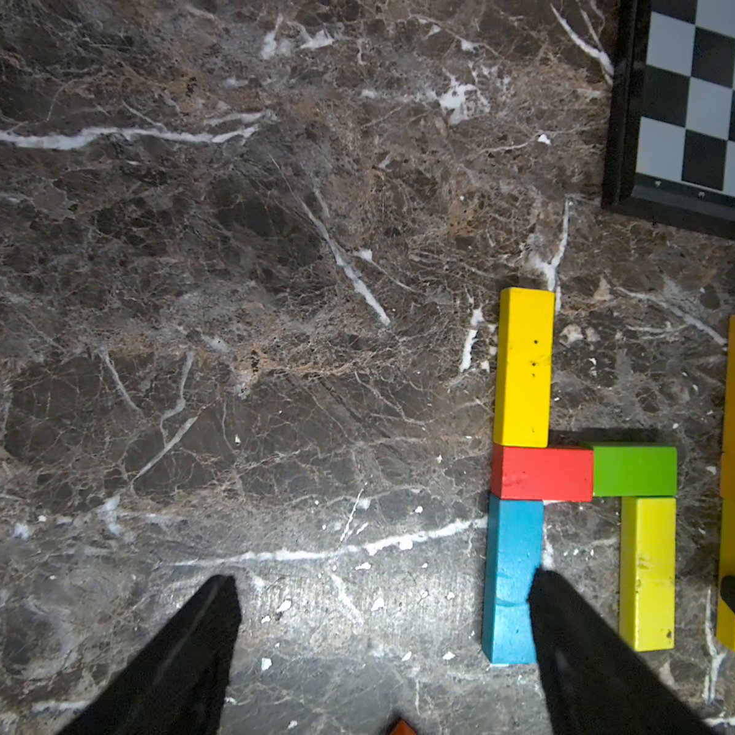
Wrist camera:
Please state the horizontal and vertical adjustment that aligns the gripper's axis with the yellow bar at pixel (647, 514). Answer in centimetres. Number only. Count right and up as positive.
(+16.9, -11.2)
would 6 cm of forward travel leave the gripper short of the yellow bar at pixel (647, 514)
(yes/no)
yes
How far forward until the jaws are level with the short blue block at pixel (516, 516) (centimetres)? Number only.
11.6
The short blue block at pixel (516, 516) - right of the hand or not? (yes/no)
yes
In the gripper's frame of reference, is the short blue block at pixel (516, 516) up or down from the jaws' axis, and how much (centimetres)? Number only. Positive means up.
-10.2
